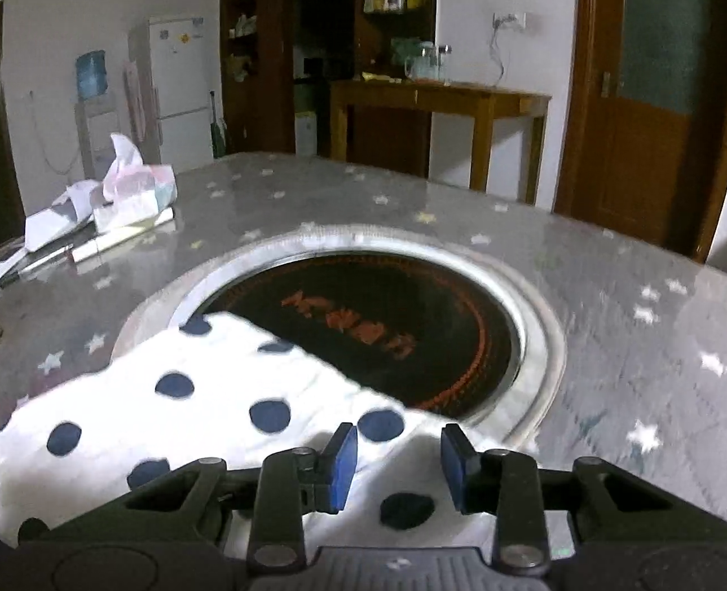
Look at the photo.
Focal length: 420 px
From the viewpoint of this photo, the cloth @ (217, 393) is 19.2 cm away.
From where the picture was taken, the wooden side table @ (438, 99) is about 145.0 cm away.
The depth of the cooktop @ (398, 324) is 29.4 cm.
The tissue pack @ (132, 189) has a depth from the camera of 42.8 cm.
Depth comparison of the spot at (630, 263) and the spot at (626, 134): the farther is the spot at (626, 134).
